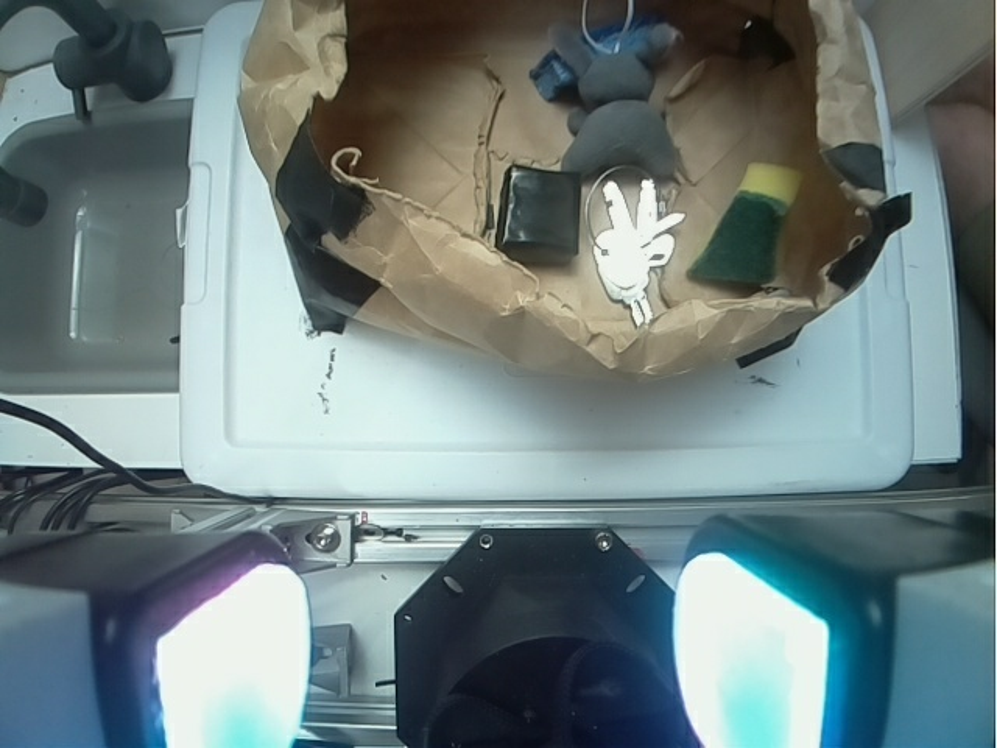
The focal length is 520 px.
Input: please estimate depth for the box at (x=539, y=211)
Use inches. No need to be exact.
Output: about 11 inches
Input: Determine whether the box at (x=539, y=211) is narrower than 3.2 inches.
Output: yes
